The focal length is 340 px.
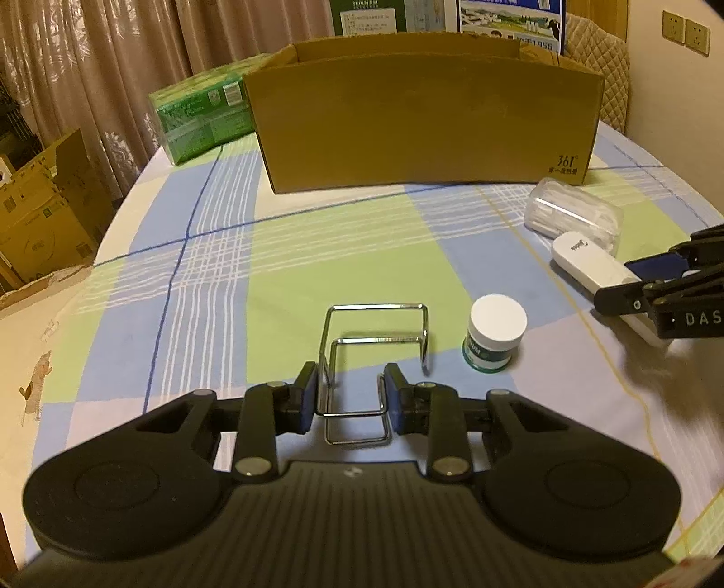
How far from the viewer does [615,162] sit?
33.2cm

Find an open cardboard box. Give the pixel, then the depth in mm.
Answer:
(426, 118), 260 mm

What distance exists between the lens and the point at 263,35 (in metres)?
1.099

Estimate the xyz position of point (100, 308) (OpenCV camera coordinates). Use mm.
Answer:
(-231, 19, 245)

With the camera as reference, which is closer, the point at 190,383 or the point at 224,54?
the point at 190,383

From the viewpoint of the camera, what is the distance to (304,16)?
1.054m

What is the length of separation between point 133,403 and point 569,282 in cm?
31.4

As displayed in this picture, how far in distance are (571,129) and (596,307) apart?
18.8 centimetres

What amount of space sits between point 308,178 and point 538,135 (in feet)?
0.746

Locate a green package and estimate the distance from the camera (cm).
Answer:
(199,113), 39.4 cm

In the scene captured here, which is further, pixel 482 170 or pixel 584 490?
pixel 482 170

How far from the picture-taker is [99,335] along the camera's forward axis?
0.223 metres

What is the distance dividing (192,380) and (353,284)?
0.413 ft

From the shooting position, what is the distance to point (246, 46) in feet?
3.623

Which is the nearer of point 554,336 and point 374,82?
point 554,336

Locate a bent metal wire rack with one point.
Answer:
(377, 341)

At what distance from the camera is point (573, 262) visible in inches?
7.91

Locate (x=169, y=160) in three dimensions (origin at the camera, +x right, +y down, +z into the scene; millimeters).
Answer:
(-275, -191, 429)

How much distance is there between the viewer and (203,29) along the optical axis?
37.57 inches

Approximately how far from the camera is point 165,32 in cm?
94.0

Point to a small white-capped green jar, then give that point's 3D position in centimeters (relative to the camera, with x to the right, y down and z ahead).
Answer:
(496, 333), at (7.0, 2.2, 15.4)
